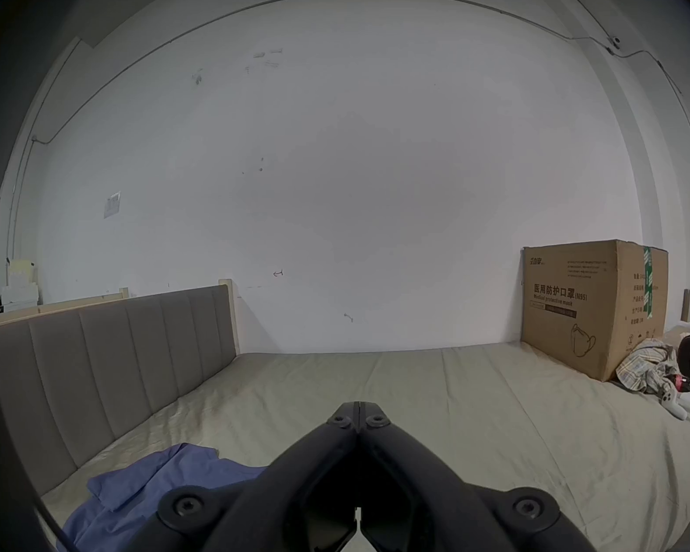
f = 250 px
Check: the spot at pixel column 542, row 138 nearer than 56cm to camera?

No.

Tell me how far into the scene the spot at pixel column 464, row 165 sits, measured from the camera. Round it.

107cm.

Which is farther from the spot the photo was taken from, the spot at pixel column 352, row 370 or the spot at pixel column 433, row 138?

The spot at pixel column 433, row 138.

